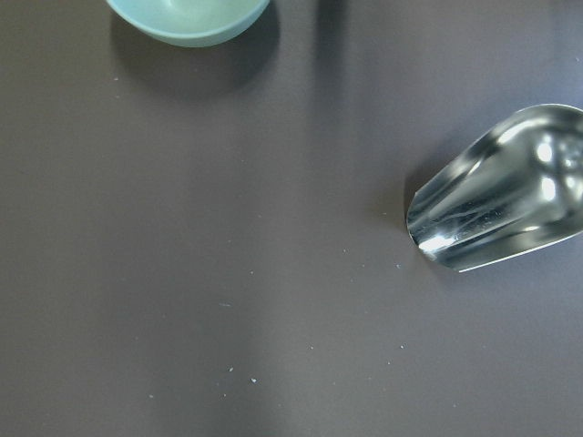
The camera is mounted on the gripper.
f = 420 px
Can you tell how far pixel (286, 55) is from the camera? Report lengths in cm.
34.0 centimeters

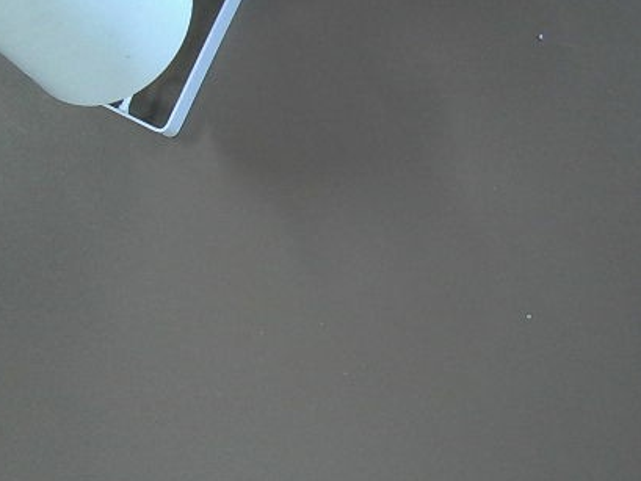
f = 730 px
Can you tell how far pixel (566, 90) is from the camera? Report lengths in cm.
34.8 centimeters

